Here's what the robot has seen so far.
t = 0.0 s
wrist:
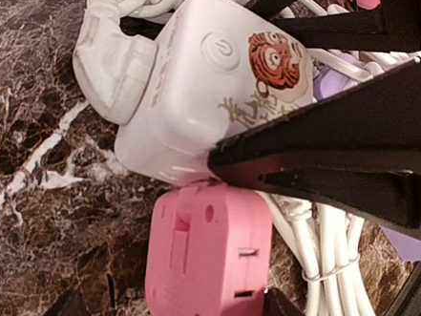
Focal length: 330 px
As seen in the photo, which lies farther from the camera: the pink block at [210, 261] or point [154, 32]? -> Point [154, 32].
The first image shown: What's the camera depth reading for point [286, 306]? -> 8.1 cm.
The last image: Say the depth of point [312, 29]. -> 12.1 cm.
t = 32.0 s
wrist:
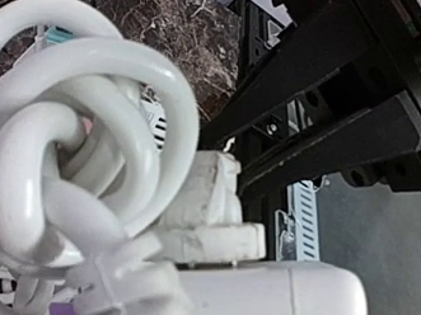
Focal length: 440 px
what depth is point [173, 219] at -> 9.6 cm.
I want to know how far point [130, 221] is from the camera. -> 8.4 cm.
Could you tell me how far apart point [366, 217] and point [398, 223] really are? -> 9.9 cm.
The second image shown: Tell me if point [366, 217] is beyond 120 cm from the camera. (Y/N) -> N.
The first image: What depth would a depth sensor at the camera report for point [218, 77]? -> 9.4 cm.
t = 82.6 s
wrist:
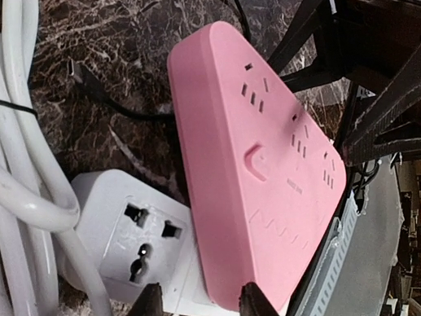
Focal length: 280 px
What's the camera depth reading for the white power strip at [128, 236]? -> 10.2 cm.
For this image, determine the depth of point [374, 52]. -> 15.0 cm.
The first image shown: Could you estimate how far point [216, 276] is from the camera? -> 9.2 cm.
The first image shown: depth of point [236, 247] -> 9.2 cm.
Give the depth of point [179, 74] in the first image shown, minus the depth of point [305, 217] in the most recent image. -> -4.8 cm.
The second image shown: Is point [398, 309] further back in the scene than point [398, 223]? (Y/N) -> N.
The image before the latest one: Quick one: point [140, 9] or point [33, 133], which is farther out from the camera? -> Point [140, 9].
